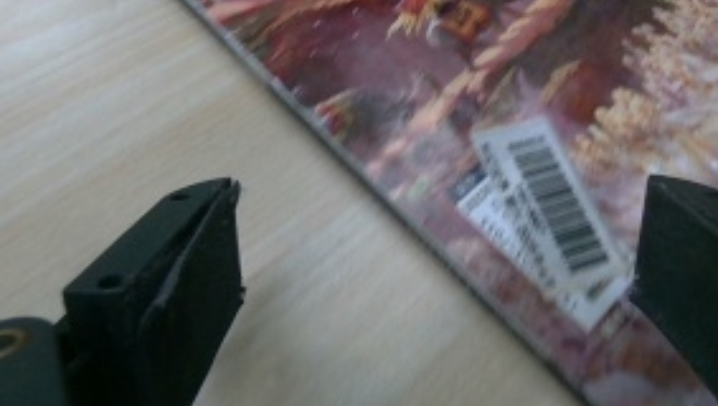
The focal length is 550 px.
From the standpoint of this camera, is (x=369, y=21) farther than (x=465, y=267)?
Yes

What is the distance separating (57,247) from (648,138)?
5.26 inches

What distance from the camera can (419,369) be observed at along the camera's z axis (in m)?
0.109

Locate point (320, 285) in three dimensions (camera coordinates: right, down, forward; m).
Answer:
(-0.008, 0.017, 0.117)

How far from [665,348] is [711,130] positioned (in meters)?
0.054

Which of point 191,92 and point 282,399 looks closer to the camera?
point 282,399

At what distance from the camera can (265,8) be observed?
0.472 ft

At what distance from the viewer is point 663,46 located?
0.136 meters

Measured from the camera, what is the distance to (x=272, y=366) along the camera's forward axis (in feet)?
0.360

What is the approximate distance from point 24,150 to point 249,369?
7.4cm

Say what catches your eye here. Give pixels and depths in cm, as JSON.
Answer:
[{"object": "magazine", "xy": [567, 54], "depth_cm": 13.5}]

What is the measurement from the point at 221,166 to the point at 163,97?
1.00 inches

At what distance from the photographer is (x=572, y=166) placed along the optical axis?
0.122 meters

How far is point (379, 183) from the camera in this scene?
0.411 ft

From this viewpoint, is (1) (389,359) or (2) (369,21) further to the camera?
(2) (369,21)

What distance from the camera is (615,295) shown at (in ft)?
0.369

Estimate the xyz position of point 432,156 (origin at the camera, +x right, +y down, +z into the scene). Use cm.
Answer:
(1.7, -1.1, 12.5)

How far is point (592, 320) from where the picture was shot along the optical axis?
111 millimetres
